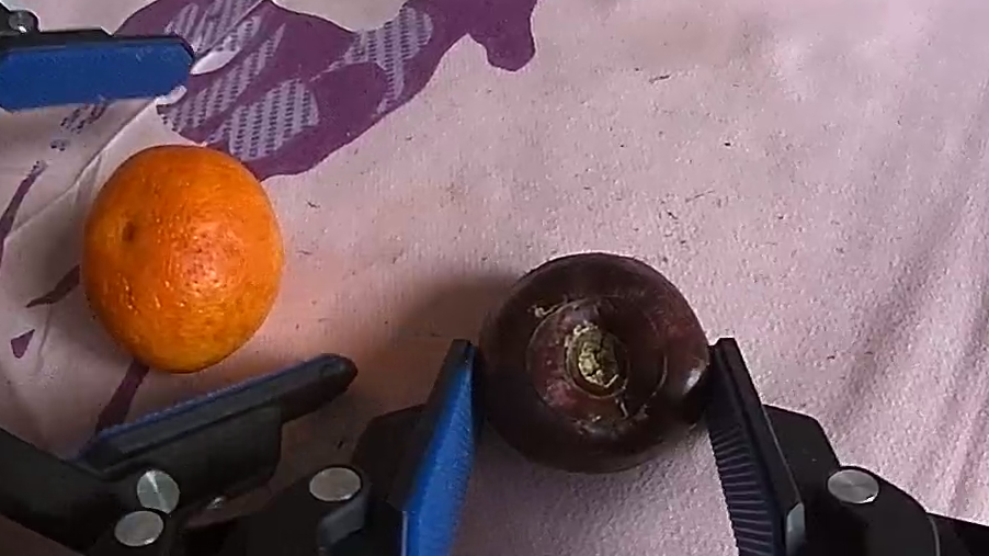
Operator: How wide is the dark purple round fruit @ (594, 353) where the fingers would close on it? [cm] Leave out the unit.
Robot: 3.8
Operator: From this vantage point, how far off is the dark purple round fruit @ (594, 353)? [cm] Leave out the unit.
Robot: 11.2
